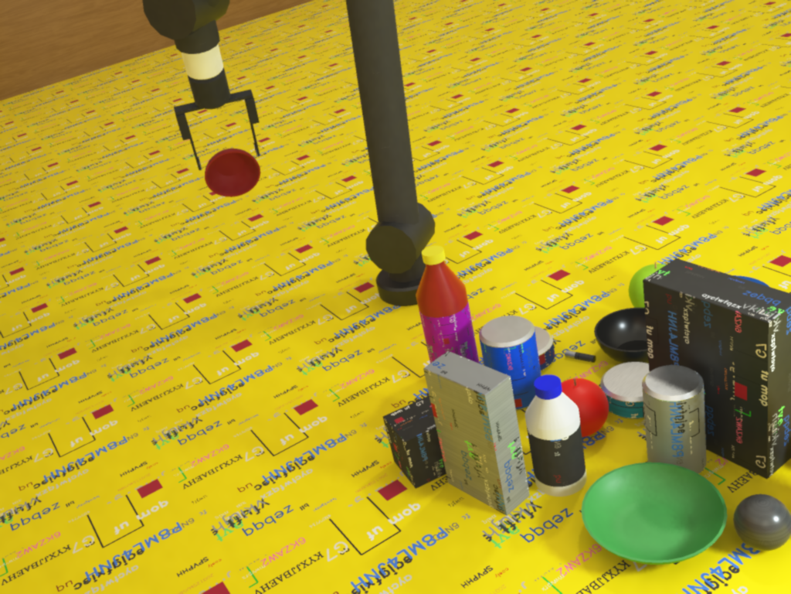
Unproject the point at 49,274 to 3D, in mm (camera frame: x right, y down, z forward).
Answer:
(-752, -50, 1928)

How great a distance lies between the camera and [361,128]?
2371 millimetres

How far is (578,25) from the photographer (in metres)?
2.844

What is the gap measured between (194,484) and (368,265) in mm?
601

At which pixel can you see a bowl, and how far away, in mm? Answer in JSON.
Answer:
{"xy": [232, 172], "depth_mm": 1578}

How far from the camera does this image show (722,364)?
975 mm

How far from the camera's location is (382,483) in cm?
112.2

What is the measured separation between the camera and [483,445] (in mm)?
995

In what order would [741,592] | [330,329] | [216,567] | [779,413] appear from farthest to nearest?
[330,329], [216,567], [779,413], [741,592]

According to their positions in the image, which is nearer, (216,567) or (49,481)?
(216,567)

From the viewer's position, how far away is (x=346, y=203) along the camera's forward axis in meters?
1.944

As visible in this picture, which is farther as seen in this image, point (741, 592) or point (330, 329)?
point (330, 329)

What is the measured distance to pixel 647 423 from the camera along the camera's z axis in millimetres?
1010

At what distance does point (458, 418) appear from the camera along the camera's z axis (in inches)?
39.65

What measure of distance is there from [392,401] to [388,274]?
318 mm

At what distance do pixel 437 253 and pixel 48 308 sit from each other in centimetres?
96.4

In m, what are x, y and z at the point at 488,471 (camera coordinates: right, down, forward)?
(0.106, 0.199, 1.013)

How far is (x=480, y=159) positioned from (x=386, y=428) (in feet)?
3.373
